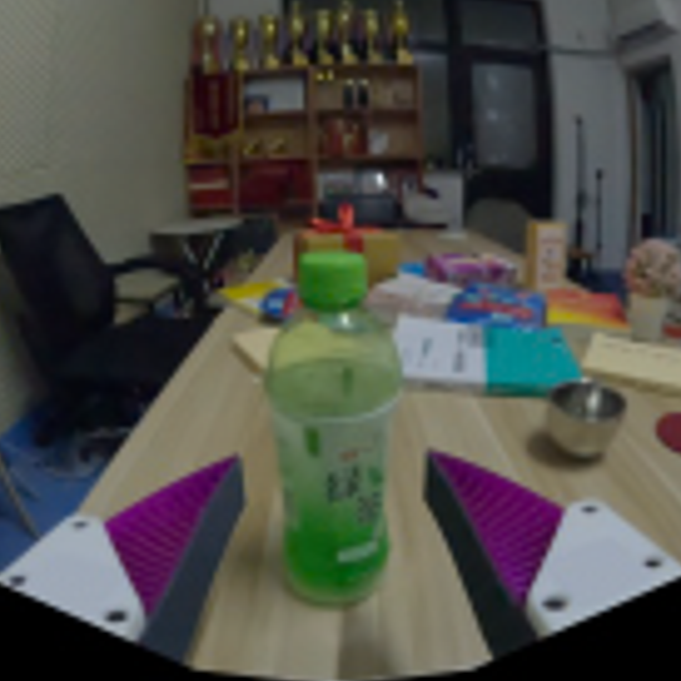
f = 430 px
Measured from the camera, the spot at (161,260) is 1.523 m away.
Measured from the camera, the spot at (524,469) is 0.361 m away.
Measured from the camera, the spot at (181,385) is 0.526 m away.
